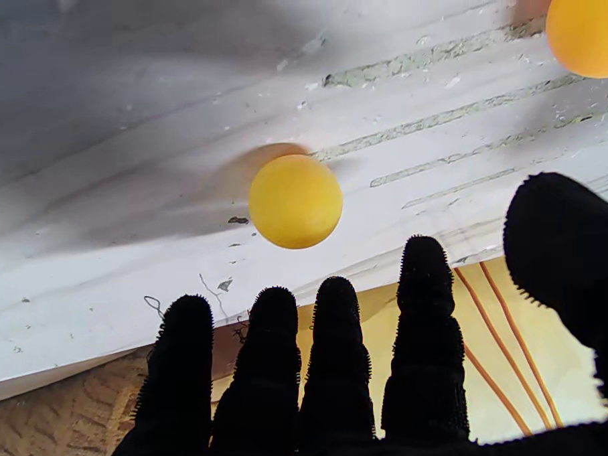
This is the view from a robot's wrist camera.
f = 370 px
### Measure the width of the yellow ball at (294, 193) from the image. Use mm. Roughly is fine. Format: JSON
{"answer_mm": 39}

